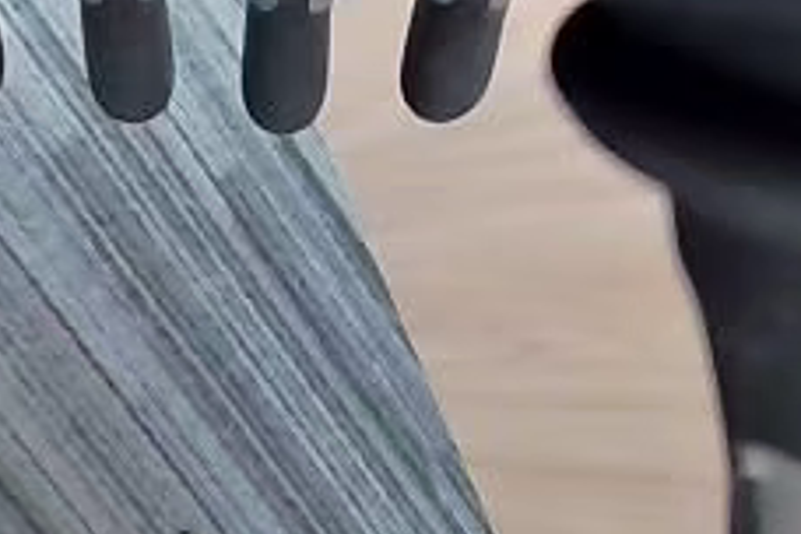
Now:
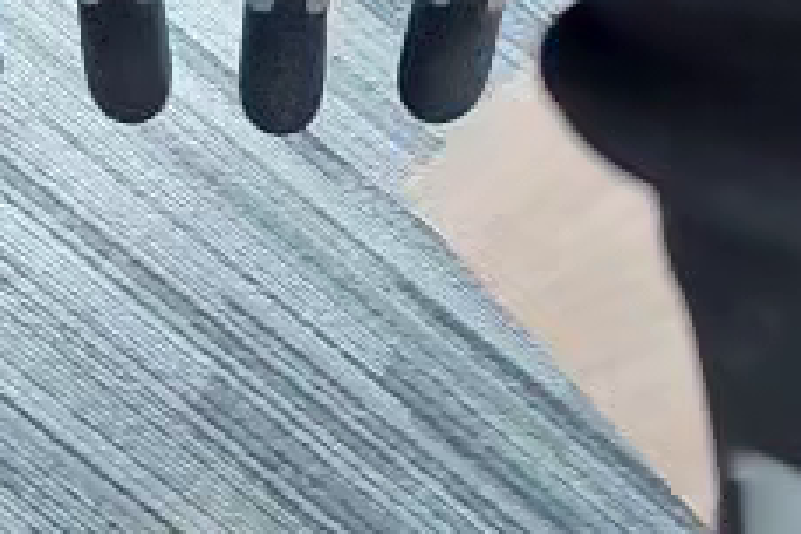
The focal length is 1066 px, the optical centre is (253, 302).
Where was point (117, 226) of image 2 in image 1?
out of view
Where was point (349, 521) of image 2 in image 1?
[151, 283]
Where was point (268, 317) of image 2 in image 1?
hidden
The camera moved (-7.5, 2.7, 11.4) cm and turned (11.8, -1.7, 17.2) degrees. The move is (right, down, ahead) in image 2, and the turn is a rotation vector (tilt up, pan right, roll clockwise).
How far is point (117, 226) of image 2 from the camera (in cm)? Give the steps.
Match in image 1: out of view, so can't triangulate
Estimated depth: about 54.8 cm
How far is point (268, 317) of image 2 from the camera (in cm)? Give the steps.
Match in image 1: hidden, so can't triangulate
Estimated depth: about 55.8 cm
